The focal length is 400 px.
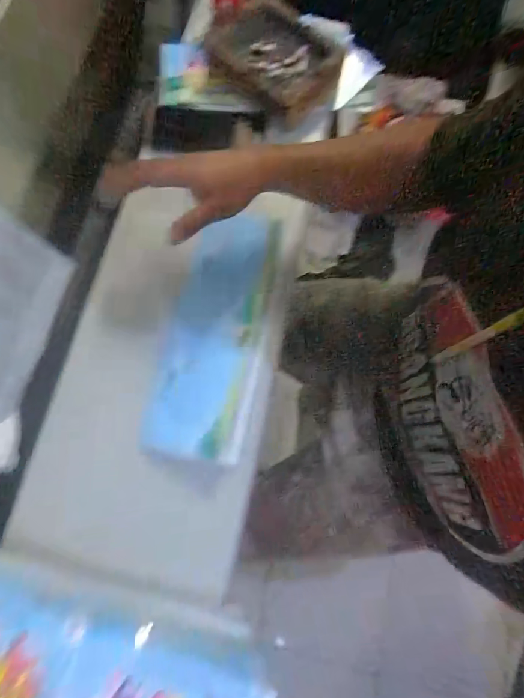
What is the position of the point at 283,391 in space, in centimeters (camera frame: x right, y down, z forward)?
(3.3, 6.6, 61.9)

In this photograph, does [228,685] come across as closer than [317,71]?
Yes

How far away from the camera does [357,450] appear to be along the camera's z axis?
1.861 feet

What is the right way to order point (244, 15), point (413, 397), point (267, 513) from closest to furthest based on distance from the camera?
1. point (413, 397)
2. point (267, 513)
3. point (244, 15)

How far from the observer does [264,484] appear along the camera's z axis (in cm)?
58.6

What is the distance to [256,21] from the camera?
0.643 metres

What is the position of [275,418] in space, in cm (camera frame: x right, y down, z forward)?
(2.1, 10.7, 61.7)

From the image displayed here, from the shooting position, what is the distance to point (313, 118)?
0.611 m

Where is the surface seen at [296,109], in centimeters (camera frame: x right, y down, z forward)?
(5.1, -35.5, 59.2)

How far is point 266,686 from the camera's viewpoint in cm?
31.3

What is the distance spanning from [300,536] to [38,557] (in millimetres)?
311

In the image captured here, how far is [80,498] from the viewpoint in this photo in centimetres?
49.2

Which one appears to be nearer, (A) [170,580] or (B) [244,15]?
(A) [170,580]

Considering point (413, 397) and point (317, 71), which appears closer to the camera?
point (413, 397)

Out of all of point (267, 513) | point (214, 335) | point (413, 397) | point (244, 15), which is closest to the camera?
point (413, 397)

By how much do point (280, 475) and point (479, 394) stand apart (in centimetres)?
35.4

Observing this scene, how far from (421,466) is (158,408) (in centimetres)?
30.0

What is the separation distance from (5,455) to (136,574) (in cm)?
21.2

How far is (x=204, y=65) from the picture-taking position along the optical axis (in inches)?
22.52

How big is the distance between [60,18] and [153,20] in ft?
0.447

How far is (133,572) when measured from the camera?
0.478 metres

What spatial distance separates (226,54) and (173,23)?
0.507 ft

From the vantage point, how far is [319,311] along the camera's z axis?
604 mm
